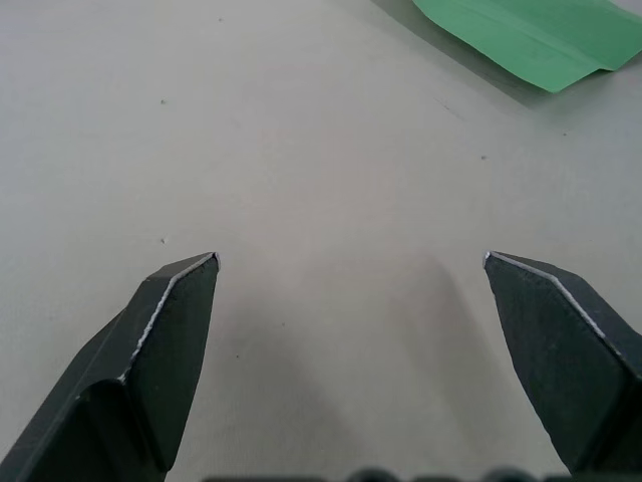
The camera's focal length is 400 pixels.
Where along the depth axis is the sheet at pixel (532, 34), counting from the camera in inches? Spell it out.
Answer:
Eight inches
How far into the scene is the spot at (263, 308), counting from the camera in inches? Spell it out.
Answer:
Five inches
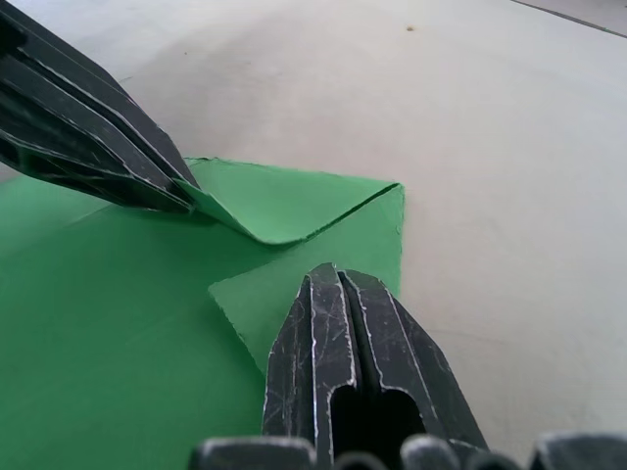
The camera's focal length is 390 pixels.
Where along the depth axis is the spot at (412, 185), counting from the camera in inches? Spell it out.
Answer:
Five inches
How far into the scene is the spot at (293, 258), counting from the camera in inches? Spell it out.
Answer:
Four inches
